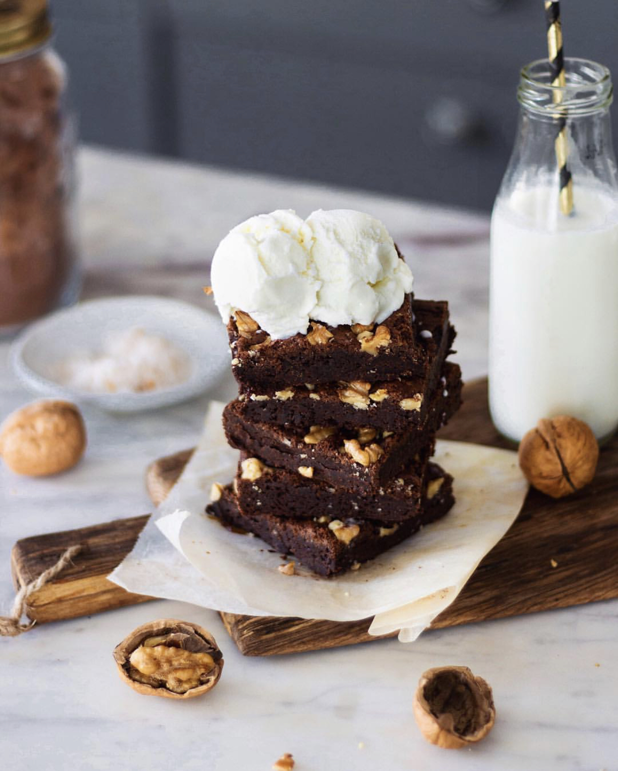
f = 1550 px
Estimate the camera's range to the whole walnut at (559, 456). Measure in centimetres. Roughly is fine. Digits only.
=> 70
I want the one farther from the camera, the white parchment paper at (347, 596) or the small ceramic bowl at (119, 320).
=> small ceramic bowl
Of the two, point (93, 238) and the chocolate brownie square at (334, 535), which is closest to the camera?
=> chocolate brownie square at (334, 535)
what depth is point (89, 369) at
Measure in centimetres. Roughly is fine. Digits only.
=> 81
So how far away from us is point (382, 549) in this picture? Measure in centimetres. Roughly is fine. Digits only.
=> 68
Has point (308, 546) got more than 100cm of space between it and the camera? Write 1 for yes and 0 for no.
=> 0
